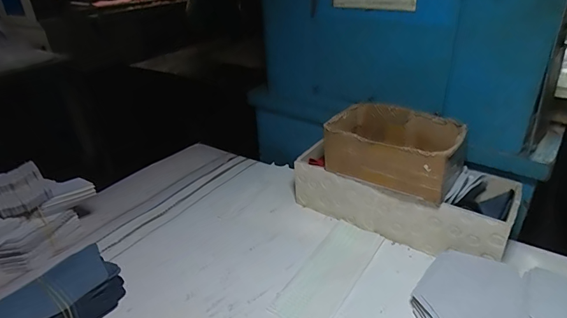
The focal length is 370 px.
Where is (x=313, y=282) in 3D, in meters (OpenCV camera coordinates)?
(0.041, 0.169, 0.501)

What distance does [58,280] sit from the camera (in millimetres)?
461

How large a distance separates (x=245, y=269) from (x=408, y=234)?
0.247 meters

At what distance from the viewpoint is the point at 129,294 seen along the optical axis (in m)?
0.500

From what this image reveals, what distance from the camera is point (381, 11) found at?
0.552m

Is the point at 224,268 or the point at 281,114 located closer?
the point at 224,268

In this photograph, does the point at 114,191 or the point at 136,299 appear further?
the point at 114,191

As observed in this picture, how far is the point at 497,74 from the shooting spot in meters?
0.496

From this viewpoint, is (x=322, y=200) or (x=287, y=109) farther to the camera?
(x=287, y=109)

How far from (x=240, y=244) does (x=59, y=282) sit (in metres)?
0.242

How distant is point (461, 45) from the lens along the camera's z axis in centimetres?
49.8

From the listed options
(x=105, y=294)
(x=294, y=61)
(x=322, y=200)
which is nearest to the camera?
(x=105, y=294)

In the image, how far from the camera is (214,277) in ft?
1.706

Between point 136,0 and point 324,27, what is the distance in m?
2.323

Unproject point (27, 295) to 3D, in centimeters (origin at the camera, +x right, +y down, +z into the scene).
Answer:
(-30.7, 16.4, 44.1)

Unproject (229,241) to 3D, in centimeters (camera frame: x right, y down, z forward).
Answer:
(-8.5, 13.0, 58.1)

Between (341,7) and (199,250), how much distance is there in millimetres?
441

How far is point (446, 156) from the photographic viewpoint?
44.9 cm

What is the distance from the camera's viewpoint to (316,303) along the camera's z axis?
471mm

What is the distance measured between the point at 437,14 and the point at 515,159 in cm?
22.6

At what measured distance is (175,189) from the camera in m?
0.720

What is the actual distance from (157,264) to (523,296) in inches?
18.79

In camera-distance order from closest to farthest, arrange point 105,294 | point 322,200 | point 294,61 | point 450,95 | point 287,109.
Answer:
point 105,294 < point 450,95 < point 322,200 < point 294,61 < point 287,109
